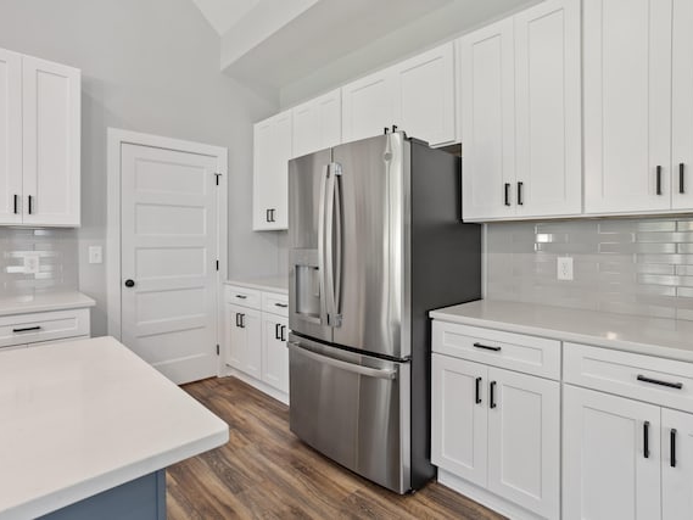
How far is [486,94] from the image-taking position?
2159mm

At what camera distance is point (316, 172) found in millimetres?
2325

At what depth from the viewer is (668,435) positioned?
1.40 metres

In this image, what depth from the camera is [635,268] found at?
201 centimetres

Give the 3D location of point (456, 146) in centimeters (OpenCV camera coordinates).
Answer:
(65, -67, 240)

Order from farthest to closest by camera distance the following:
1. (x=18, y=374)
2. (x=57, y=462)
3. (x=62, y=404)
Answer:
(x=18, y=374), (x=62, y=404), (x=57, y=462)

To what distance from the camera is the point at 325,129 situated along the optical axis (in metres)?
3.14

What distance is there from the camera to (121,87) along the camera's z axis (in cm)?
317

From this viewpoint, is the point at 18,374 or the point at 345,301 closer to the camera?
the point at 18,374

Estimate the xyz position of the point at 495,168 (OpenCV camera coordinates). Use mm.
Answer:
(793, -487, 2151)

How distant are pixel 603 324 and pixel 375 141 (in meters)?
1.34

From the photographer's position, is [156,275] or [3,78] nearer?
[3,78]

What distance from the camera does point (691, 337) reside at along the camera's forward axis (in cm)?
152

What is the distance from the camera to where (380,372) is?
200 centimetres

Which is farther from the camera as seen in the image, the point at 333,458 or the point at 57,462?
the point at 333,458

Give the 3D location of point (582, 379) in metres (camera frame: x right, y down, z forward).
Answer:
(0.93, 0.47, 1.59)

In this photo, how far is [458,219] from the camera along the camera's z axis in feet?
7.61

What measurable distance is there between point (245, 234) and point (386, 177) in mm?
2299

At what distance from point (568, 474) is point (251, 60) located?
3.70 metres

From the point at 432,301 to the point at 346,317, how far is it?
0.46 meters

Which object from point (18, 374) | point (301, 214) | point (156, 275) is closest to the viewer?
point (18, 374)

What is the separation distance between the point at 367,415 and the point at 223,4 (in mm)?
3528

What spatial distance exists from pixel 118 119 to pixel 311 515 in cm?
309
